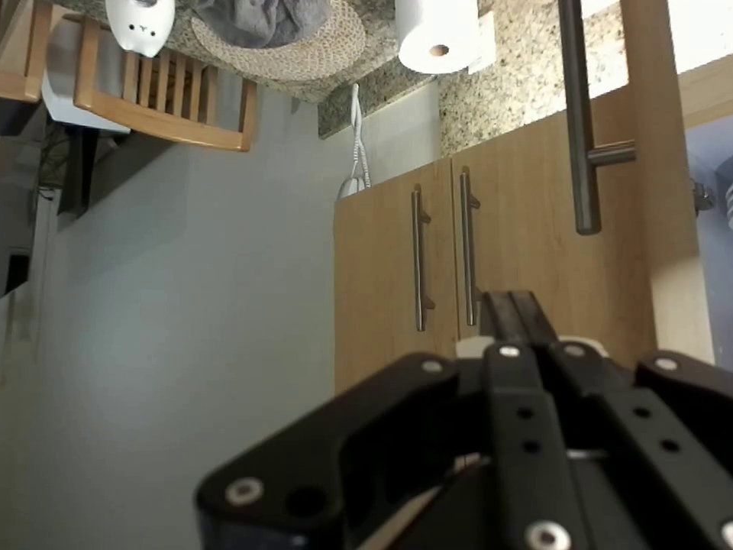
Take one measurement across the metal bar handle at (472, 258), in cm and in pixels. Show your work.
Real size ≈ 22.0 cm
Endpoints: (468, 169), (475, 325)
Apparent size = √((475 − 468)² + (325 − 169)²) = 156 px
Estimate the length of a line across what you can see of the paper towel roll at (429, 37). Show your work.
Real size ≈ 14.1 cm
Endpoints: (399, 37), (478, 37)
Apparent size = 478 − 399 = 79 px
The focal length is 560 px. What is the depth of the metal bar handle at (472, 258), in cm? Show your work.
Depth = focal length × real size / apparent size = 560 × 22.0 / 156 = 79.0 cm
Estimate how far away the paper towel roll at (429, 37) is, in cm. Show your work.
Depth = focal length × real size / apparent size = 560 × 14.1 / 79 = 99.9 cm
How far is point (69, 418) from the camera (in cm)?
306.9
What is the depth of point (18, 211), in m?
3.174
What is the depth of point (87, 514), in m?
2.703
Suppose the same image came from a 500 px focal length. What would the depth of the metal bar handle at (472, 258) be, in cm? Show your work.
Depth = focal length × real size / apparent size = 500 × 22.0 / 156 = 70.5 cm
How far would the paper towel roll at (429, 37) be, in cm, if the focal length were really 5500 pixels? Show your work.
Depth = focal length × real size / apparent size = 5500 × 14.1 / 79 = 981.6 cm
